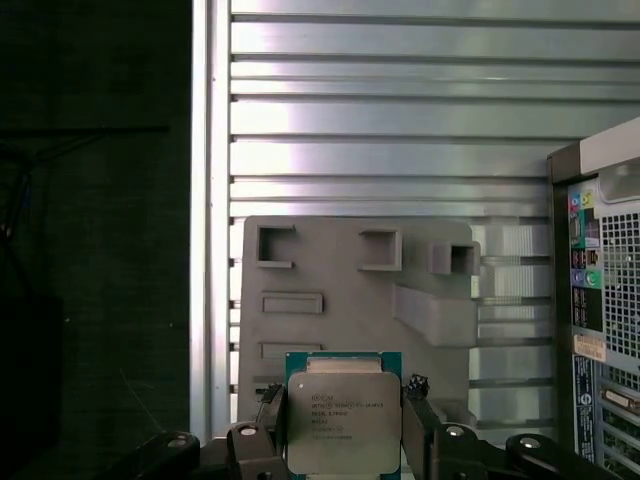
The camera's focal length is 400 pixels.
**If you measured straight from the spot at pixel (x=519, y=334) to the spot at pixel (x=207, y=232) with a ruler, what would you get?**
320 mm

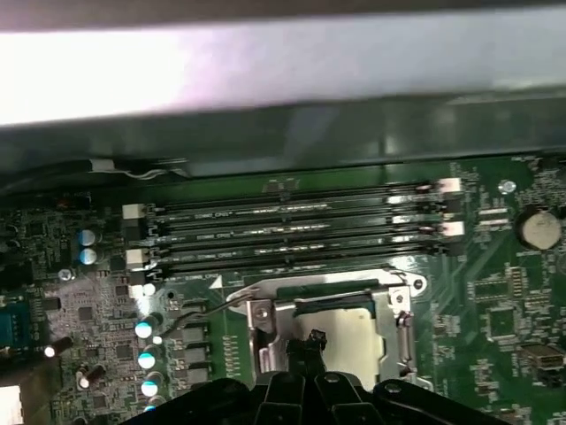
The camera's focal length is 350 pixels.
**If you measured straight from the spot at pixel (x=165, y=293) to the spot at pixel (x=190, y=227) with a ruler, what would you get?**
36 mm

